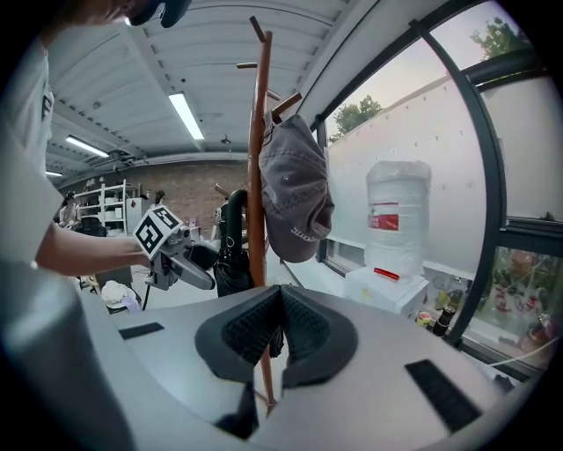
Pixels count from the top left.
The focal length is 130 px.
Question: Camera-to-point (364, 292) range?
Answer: 18.1 inches

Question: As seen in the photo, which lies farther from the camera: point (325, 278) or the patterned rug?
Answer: I can't spot any patterned rug.

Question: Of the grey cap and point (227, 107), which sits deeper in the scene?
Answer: Point (227, 107)

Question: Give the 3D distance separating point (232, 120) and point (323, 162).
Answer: 114.9 inches

